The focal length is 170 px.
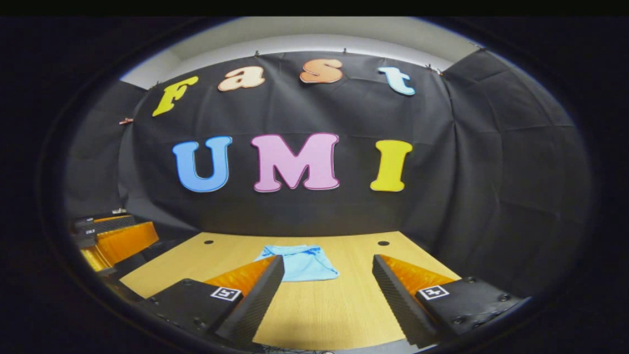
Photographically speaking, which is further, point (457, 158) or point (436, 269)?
point (457, 158)

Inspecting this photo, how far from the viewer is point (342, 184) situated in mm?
744

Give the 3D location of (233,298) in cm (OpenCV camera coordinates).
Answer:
(-4.6, 7.0, 5.6)

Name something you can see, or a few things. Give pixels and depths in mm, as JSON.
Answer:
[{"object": "wooden table", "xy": [326, 316], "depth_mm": 273}]

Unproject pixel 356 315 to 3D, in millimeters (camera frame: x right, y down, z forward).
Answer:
(100, 390, 264)

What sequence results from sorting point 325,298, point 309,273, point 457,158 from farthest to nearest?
point 457,158
point 309,273
point 325,298

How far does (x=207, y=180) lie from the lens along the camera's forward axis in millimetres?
713

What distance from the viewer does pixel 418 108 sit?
65.7 centimetres

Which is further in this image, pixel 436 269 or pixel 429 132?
pixel 429 132

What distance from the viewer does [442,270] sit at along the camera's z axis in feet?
1.196

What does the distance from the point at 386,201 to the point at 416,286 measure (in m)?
0.767

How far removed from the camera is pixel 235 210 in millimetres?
766

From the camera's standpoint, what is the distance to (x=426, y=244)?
0.746 meters

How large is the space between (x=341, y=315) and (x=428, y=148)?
2.916 feet

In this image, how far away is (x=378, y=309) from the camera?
0.890ft

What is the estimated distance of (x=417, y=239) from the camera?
77.0 cm

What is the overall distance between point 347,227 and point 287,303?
0.543 metres

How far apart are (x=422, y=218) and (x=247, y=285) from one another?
3.112 feet
